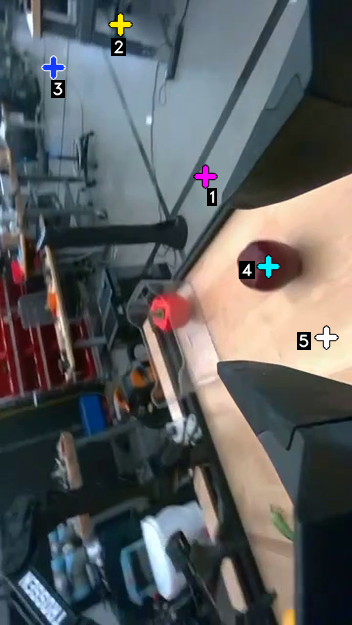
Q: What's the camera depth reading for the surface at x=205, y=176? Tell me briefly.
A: Depth: 2.01 m.
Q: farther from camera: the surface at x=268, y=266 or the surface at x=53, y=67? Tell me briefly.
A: The surface at x=53, y=67 is farther.
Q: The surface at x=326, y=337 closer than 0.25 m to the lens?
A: no
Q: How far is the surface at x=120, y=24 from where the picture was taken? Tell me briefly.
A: About 2.26 m from the camera.
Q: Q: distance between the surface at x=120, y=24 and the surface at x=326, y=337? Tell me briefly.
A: 2.83 m
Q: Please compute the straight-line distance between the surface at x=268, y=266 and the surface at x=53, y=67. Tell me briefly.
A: Around 5.59 m.
